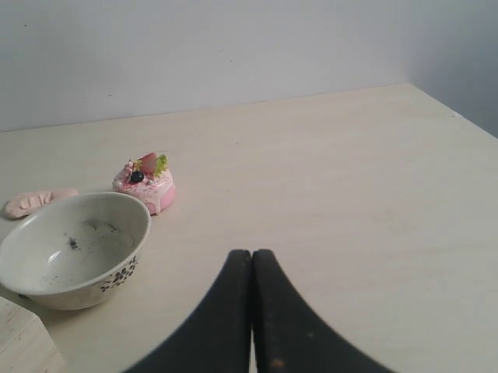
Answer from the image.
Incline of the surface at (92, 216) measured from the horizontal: 73°
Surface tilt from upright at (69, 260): 73°
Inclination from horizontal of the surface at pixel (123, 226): 66°
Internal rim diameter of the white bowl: 11.3 cm
